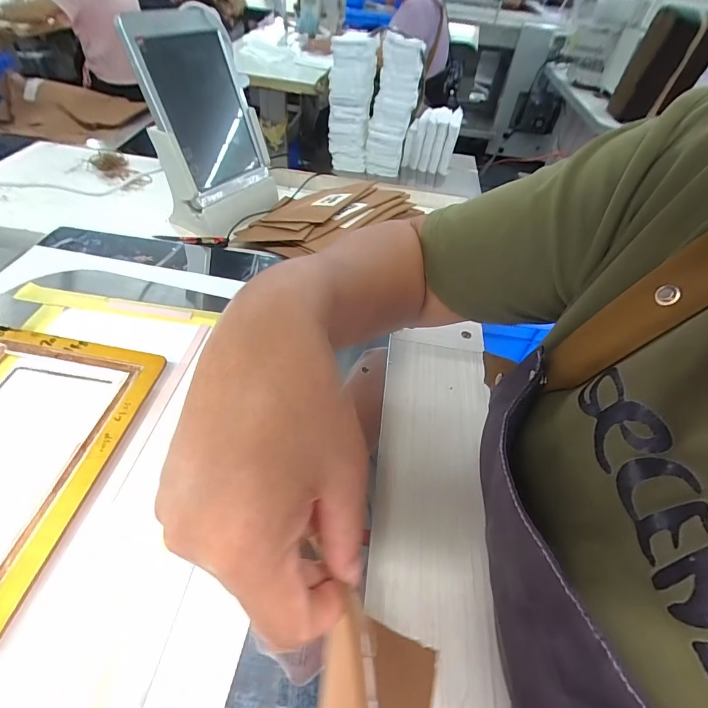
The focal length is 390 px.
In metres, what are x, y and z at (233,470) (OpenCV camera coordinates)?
(-0.039, 0.038, 0.129)

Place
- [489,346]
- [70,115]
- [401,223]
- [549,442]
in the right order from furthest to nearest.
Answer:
1. [70,115]
2. [489,346]
3. [401,223]
4. [549,442]

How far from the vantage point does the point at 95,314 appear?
422 millimetres

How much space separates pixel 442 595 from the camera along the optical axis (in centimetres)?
28.2

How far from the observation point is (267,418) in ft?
0.442

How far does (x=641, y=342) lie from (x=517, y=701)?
0.191 m

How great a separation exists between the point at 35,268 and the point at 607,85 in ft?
7.510

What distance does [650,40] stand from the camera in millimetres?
1546

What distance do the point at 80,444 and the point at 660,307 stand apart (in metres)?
0.392

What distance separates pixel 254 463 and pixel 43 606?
23.1cm

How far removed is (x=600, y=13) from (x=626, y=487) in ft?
8.388

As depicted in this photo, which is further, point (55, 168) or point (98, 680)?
point (55, 168)

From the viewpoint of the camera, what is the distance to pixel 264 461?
131mm

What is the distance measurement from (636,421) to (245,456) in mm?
181

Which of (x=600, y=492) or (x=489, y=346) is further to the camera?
(x=489, y=346)

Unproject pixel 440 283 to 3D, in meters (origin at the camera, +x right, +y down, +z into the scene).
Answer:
(0.067, -0.055, 0.307)

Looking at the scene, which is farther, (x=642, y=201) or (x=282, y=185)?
(x=282, y=185)

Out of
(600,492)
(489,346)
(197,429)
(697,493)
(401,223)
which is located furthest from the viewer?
(489,346)

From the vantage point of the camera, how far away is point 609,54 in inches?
70.45

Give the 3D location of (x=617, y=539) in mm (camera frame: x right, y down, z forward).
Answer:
(125, 88, 187)

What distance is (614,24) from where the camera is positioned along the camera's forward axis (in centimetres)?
172.4

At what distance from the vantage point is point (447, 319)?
34.8 centimetres

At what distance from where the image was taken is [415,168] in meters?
1.654
